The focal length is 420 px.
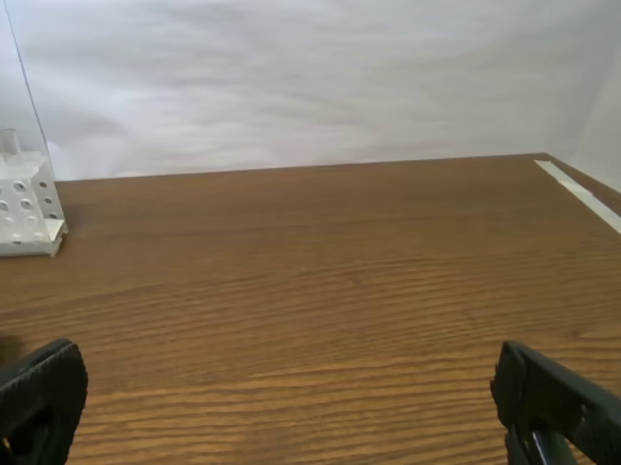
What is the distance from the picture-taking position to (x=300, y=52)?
0.561 metres

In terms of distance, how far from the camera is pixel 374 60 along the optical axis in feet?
1.929

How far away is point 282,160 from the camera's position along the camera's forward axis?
63.6cm

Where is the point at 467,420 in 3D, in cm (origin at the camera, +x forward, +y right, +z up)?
(28.3, 10.4, -12.5)

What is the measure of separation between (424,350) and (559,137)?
1.864 feet

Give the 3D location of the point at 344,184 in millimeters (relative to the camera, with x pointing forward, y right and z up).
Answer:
(600, 48, 68)

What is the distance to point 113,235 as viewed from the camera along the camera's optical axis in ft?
1.513

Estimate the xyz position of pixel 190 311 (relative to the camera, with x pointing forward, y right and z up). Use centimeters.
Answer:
(36.3, -10.4, -6.9)

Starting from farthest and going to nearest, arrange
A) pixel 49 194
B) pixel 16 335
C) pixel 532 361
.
1. pixel 49 194
2. pixel 16 335
3. pixel 532 361

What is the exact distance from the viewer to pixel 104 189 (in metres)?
0.560

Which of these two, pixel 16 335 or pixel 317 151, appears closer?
pixel 16 335

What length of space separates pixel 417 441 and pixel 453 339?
10.5 cm

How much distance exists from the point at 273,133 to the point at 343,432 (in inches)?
17.39

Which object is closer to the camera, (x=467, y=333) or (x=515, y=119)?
(x=467, y=333)

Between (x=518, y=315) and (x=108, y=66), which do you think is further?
(x=108, y=66)

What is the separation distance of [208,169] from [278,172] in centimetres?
10.3

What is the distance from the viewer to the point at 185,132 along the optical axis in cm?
58.2

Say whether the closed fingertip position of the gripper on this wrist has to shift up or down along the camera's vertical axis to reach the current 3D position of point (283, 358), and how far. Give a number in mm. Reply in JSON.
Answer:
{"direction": "down", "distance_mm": 67}

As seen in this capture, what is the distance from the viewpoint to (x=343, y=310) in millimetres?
373

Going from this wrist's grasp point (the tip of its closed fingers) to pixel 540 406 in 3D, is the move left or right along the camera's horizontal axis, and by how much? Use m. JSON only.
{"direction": "right", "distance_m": 0.047}

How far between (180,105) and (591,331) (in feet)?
1.719

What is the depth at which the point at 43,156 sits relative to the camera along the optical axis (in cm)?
41.5

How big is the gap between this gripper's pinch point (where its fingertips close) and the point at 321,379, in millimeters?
224

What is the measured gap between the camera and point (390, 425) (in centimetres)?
27.7

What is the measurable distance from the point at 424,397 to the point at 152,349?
0.207m

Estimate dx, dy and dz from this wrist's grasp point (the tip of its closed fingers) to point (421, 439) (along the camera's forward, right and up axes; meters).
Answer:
(0.172, 0.074, -0.102)

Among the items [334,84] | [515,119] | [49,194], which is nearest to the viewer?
[49,194]
